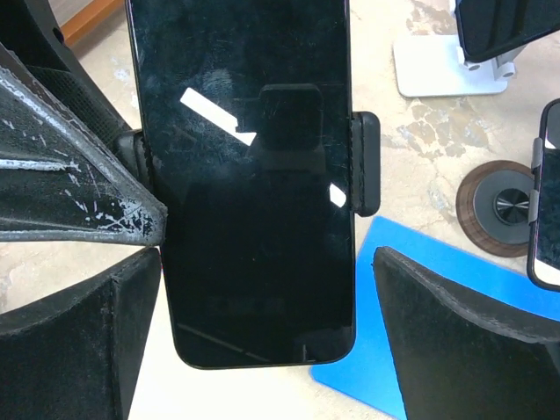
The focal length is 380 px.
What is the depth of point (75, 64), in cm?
14.6
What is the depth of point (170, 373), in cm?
33.9
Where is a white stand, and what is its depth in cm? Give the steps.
Pixel: (435, 73)
Endpoints: (396, 66), (514, 66)
Span in pixels = 514 − 396 = 118 px
Physical span ≈ 11.0 cm
Distance from the camera = focal length × physical span / span in pixels = 380 × 11.0 / 118 = 35.4 cm
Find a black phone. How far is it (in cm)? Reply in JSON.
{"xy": [503, 24], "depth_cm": 30.1}
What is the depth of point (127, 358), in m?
0.116
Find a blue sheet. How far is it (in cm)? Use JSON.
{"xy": [360, 375], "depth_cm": 33.6}
